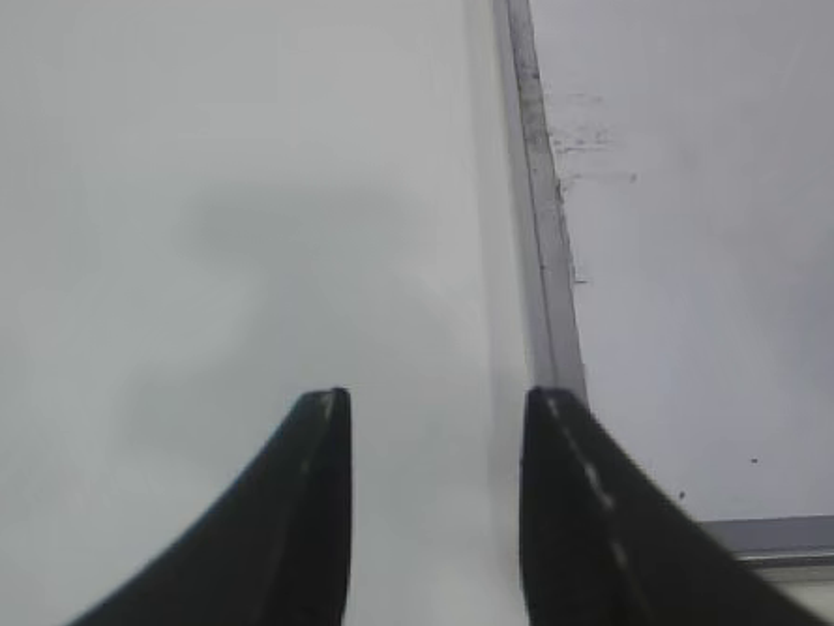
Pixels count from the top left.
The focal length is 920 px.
Quick one: lateral offset from the jaws to the board at (x=791, y=167)?
Answer:
right by 15.4 cm
How far must you still advance to be level with the board at (x=791, y=167)?
Answer:
27.5 cm
